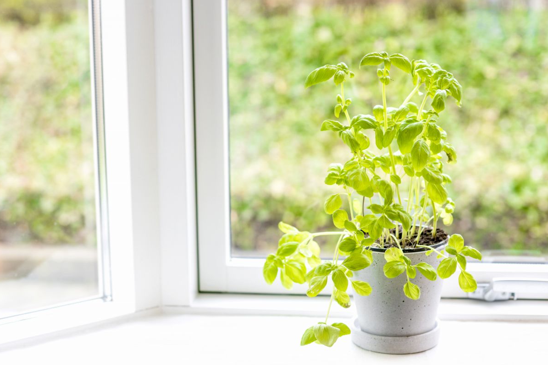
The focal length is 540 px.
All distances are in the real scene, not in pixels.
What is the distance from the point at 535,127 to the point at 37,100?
116 centimetres

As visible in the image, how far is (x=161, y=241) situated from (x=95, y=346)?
26cm

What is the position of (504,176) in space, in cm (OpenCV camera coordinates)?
(55, -1, 129)

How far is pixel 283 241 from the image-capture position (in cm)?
103

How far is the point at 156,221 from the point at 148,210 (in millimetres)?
34

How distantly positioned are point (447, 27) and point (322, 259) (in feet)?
2.04

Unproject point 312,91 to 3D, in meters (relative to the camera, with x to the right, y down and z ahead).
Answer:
(0.09, -0.22, 1.31)

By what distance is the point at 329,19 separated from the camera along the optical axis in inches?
50.2

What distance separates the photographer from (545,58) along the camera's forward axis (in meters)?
1.24

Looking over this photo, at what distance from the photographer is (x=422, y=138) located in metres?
0.95

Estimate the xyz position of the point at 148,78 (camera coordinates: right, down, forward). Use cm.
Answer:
(-27, -23, 117)

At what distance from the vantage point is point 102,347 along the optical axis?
1.07 meters

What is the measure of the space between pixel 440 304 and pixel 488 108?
47cm

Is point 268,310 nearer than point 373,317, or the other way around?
point 373,317

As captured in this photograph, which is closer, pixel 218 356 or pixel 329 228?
pixel 218 356

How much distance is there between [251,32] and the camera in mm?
1287

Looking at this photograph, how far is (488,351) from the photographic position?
1033 mm

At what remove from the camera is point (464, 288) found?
95cm

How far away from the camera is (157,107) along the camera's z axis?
3.89 feet

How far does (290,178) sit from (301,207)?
0.08 m
